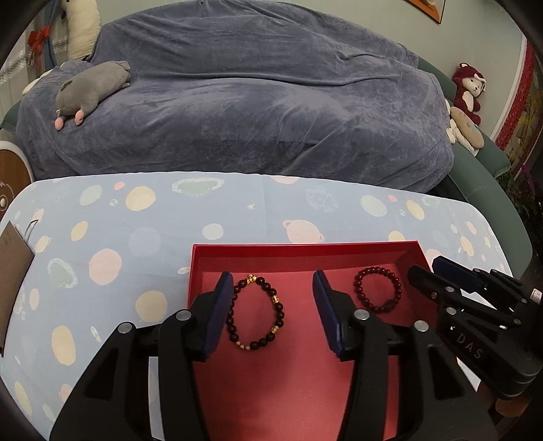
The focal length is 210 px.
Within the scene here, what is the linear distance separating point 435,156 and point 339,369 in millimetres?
1090

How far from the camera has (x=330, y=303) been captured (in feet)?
0.28

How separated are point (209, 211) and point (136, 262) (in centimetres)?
10.9

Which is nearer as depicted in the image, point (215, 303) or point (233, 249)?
point (215, 303)

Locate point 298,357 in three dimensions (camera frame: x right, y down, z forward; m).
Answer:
(0.024, 0.122, 0.157)

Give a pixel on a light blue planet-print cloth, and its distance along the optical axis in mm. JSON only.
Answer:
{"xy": [135, 221], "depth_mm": 222}

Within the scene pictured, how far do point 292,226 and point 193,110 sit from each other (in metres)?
0.56

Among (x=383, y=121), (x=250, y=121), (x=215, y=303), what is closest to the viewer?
(x=215, y=303)

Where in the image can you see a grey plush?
[91,90]

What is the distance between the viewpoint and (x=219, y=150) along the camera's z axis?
652mm

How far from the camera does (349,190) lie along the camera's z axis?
31.8 centimetres

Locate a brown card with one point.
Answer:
(12,267)

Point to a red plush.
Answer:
(469, 90)

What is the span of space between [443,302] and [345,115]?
780mm

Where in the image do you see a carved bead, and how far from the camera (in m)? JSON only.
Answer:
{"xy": [388, 306], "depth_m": 0.192}

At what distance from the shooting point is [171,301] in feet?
0.57

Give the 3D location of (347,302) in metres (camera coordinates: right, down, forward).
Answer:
(0.035, 0.037, 0.086)

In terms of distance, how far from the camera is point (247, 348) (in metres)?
0.15

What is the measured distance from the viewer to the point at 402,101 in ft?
2.69

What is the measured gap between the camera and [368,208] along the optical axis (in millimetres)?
299

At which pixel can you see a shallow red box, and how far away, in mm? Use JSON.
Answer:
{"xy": [301, 249], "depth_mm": 183}

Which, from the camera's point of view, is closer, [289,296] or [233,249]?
[233,249]

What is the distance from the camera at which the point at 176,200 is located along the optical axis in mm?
252
